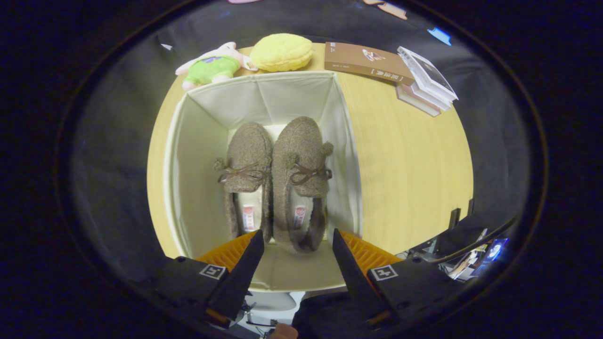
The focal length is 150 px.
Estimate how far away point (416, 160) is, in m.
0.32
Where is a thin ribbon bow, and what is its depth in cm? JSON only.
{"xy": [248, 173], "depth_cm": 19.7}
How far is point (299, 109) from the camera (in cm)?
22.8
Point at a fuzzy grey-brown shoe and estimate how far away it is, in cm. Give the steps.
Location: (300, 151)
Opposite edges: (272, 183), (327, 186)
Span in the image = sqrt((327 - 272)^2 + (186 - 183)^2) = 55 px
True span ≈ 6.9 cm
Depth = focal length * true span / span in the image = 150 * 6.9 / 55 = 18.8 cm
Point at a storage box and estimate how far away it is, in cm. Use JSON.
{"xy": [266, 99], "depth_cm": 19.1}
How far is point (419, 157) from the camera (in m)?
0.32
